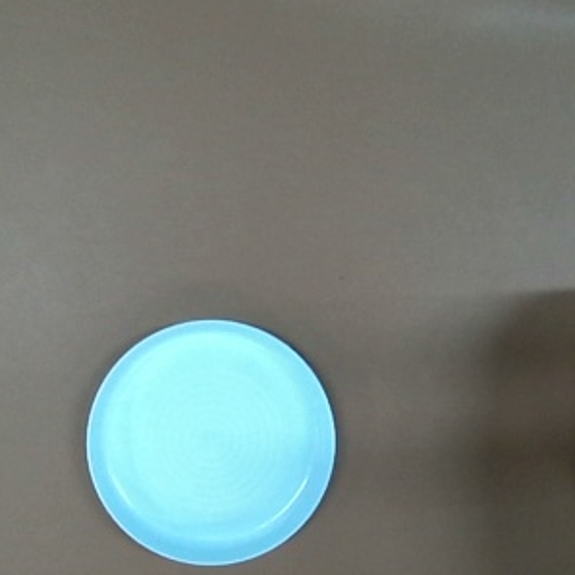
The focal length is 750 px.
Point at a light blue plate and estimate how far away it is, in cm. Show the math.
Position in the image: (213, 421)
Edge pixels: (87, 442), (334, 442)
Span in the image = 334 - 87 = 247 px
Physical span ≈ 18.6 cm
Depth = focal length × physical span / span in the image = 750 × 18.6 / 247 = 56.5 cm
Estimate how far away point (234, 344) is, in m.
0.56
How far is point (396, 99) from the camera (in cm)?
55.5
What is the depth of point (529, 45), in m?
0.55
